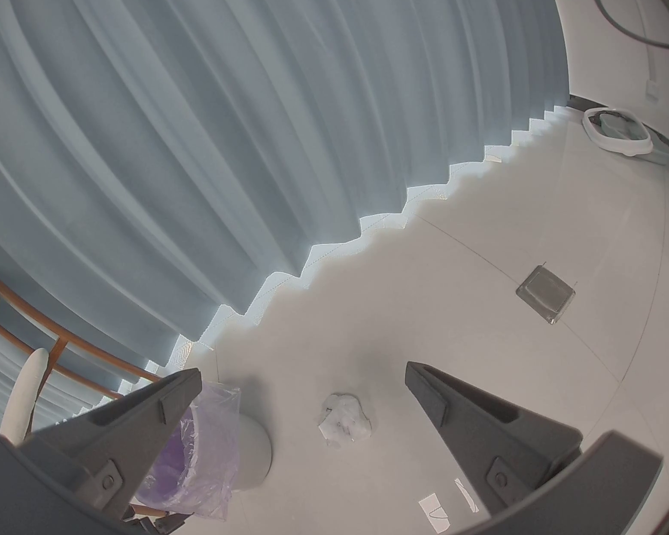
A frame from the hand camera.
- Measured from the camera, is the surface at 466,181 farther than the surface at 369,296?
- Yes.
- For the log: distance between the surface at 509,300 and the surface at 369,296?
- About 31.4 centimeters, straight-line.
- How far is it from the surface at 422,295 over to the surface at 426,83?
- Roughly 55.2 centimeters in a straight line.
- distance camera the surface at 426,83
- 47.4 centimeters.
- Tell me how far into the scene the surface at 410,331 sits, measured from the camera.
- Roughly 45.2 centimeters.
